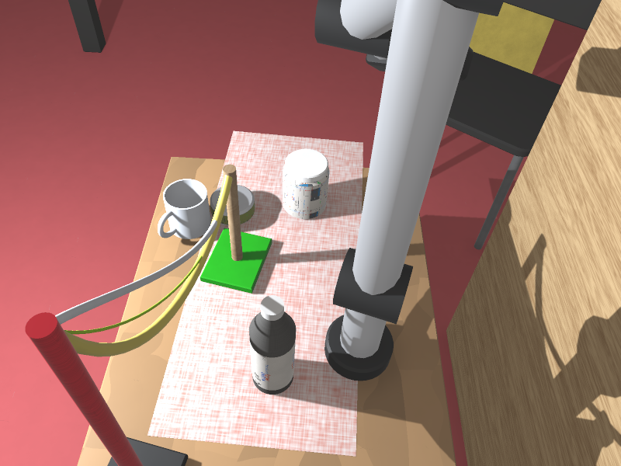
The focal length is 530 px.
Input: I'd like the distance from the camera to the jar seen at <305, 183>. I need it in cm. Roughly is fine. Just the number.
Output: 96
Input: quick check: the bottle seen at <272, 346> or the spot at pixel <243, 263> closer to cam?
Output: bottle seen at <272, 346>
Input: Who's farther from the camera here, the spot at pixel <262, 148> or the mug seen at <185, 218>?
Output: spot at pixel <262, 148>
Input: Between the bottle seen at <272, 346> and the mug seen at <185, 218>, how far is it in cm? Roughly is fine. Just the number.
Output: 35
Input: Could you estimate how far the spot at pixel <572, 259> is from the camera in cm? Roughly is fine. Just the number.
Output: 91
